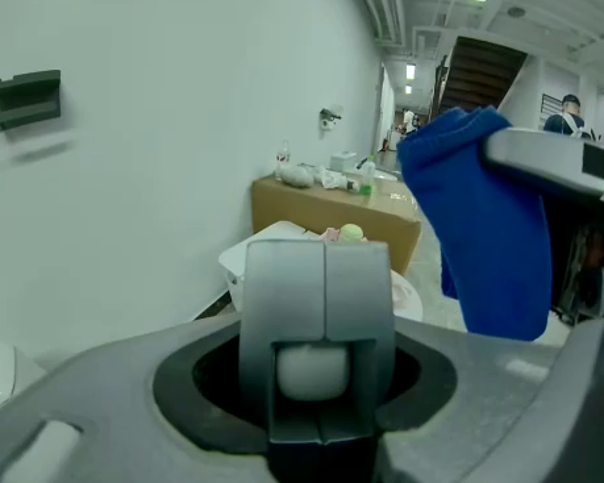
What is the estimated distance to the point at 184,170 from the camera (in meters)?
0.652

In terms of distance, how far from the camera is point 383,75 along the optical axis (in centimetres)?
292.2

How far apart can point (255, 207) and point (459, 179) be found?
101.8cm

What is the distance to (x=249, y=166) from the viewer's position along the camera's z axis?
0.948 meters

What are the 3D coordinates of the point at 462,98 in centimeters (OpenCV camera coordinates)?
(324.9, -274.0, 266.2)

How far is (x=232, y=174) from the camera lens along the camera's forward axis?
2.843 ft

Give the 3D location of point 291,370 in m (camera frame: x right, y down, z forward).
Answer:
(-0.004, 0.054, 0.077)

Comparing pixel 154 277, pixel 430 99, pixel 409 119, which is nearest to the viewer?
pixel 154 277

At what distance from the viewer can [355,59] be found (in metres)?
1.697

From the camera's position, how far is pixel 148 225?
599mm

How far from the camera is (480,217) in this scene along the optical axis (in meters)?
0.096

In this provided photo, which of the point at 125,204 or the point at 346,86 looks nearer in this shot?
the point at 125,204

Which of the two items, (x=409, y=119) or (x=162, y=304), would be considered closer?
(x=162, y=304)

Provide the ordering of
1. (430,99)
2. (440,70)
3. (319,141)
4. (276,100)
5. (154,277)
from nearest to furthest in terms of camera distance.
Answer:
(154,277) < (276,100) < (319,141) < (440,70) < (430,99)

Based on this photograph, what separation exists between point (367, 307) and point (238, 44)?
3.440 feet

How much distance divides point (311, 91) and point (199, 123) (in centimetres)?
97.1

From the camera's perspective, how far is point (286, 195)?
0.919 m

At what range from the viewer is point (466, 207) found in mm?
100

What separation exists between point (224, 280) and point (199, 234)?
13.63 inches

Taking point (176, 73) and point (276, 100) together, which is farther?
point (276, 100)

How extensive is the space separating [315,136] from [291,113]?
410 mm

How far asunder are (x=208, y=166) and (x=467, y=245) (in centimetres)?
86.1

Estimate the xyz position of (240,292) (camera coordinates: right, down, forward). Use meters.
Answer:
(-0.219, 0.186, 0.696)
